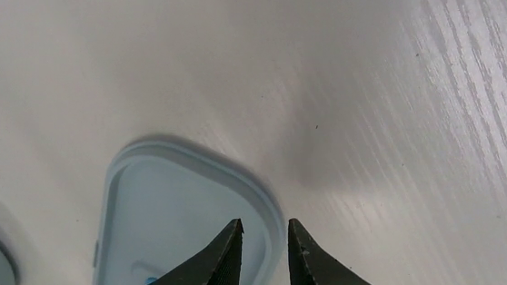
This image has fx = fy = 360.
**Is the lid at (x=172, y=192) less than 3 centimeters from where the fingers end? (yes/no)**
no

